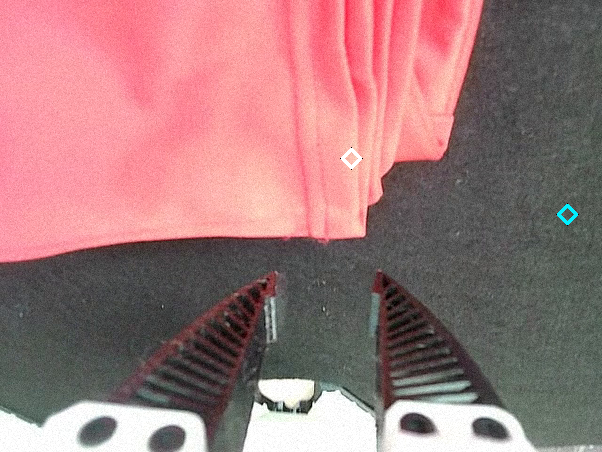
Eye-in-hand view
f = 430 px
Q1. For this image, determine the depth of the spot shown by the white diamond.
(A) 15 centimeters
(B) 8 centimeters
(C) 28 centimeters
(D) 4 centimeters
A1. A

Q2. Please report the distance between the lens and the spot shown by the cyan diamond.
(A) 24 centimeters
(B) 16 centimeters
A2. B

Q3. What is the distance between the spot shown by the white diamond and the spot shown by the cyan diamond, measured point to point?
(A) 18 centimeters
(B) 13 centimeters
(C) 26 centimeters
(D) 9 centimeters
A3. D

